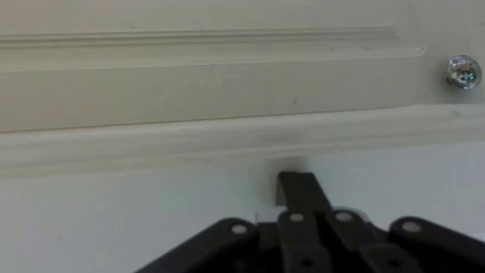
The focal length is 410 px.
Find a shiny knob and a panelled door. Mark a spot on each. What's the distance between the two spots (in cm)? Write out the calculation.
Shiny knob: at (463, 71), depth ≈ 35.6 cm
Panelled door: at (143, 92), depth ≈ 31.3 cm
Offset across the image ≈ 26.9 cm
Depth offset = 35.6 − 31.3 = 4.3 cm
Straight-line distance = √(offset across the image² + depth offset²) = √(26.9² + 4.3²) = 27.2 cm
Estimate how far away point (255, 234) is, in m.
0.118
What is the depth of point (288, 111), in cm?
33.3
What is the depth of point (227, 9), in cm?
34.1
